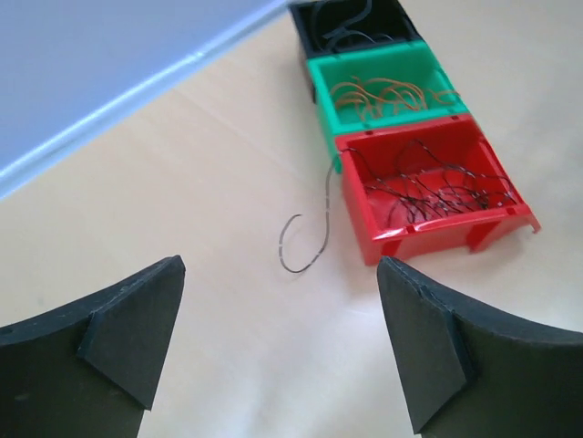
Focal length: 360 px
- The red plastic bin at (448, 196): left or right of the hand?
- Right
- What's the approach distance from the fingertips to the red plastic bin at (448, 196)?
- Approx. 19.2 centimetres
